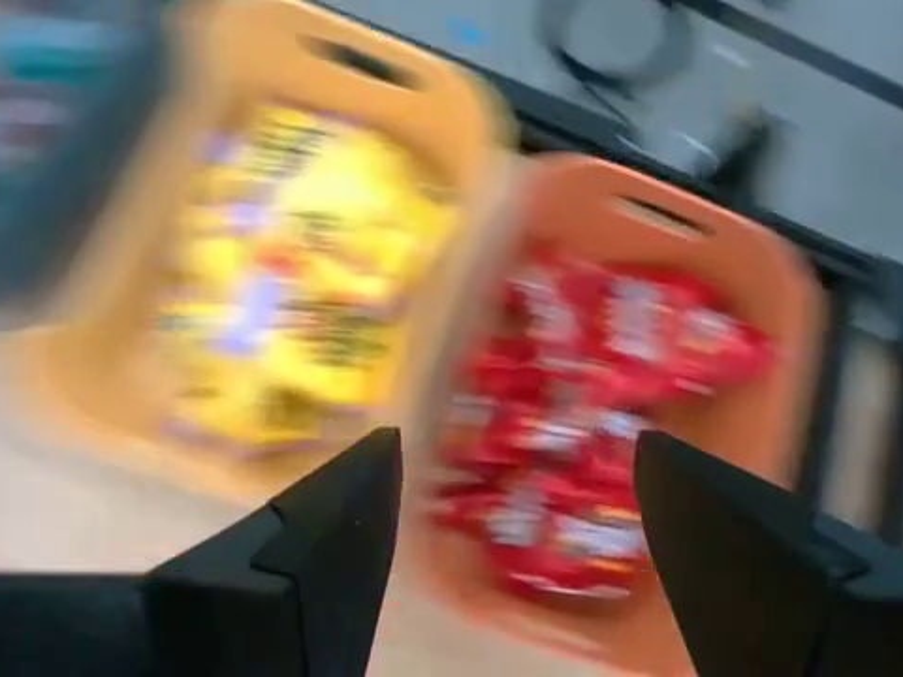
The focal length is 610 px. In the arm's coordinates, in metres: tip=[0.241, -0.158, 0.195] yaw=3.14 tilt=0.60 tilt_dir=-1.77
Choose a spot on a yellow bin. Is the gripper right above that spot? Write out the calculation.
Yellow bin: pixel (350, 55)
Where the gripper would land: (434, 468)
Gap right in the picture ≈ -0.046 m
Gap up in the picture ≈ 0.191 m
Picture right, in the arm's axes = (cos(yaw), sin(yaw)) = (cos(3.14), sin(3.14)) = (-1.000, 0.002)
Picture up, in the arm's axes = (-sin(yaw), cos(yaw)) = (-0.002, -1.000)
Move = gap right × picture right + gap up × picture up = -0.046 × (-1.000, 0.002) + 0.191 × (-0.002, -1.000) = (0.046, -0.191) m
New position = tip + move = (0.241, -0.158) + (0.046, -0.191) = (0.287, -0.349) m
Distance to move = √(0.046² + (-0.191)²) = 0.196 m
Lined up (within 0.02 m)? 0.196 ≥ 0.02, so no
